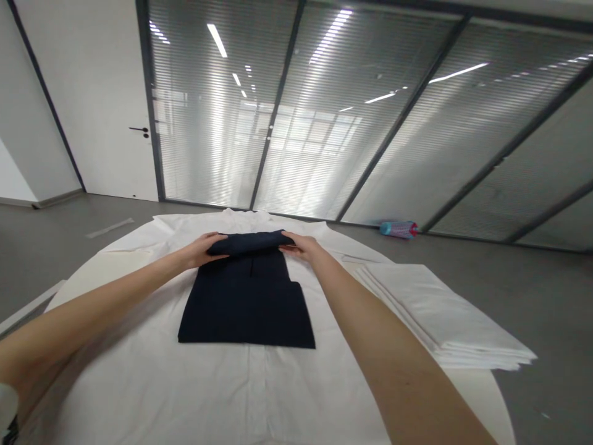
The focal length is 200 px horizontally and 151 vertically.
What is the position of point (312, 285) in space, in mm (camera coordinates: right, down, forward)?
(32, 185, 459)

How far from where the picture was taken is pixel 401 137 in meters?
3.252

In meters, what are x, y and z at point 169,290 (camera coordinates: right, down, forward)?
(-0.239, 0.173, 0.326)

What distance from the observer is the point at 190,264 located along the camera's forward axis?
345 mm

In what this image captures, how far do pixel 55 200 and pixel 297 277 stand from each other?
2.863m

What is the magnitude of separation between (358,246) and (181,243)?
1.851ft

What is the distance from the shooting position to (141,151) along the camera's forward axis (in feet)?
5.386

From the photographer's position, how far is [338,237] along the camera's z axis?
74.7 centimetres

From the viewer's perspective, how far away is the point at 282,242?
1.711ft

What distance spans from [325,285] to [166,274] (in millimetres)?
282

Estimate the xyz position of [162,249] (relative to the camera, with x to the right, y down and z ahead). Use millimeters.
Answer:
(-336, 93, 430)

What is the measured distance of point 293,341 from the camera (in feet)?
1.072

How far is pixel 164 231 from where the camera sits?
1.611 ft

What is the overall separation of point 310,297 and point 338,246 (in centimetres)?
29.0

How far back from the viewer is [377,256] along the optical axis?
69.3cm

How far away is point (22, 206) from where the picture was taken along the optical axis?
1.345m
